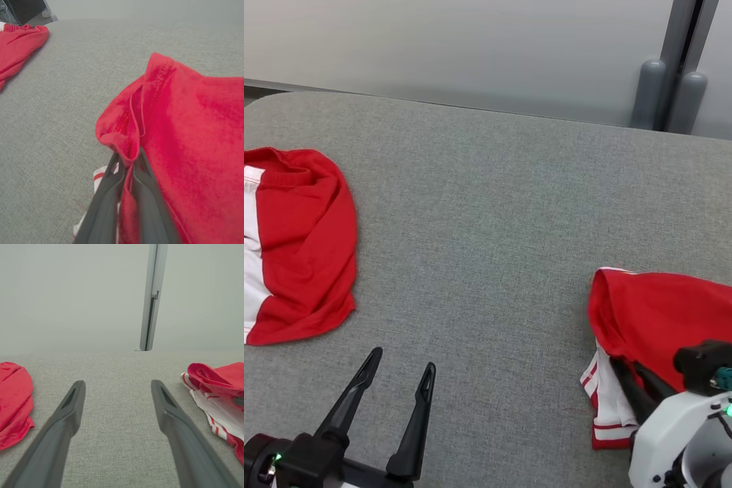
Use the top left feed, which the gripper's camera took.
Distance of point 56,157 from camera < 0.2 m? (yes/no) Yes.
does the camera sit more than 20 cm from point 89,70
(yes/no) Yes.
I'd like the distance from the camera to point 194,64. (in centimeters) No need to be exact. I'd say 21 cm.
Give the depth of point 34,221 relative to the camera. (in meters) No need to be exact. Estimated at 0.14 m.
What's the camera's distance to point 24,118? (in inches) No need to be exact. It's 9 in away.
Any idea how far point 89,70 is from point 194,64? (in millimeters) Roughly 141 mm.
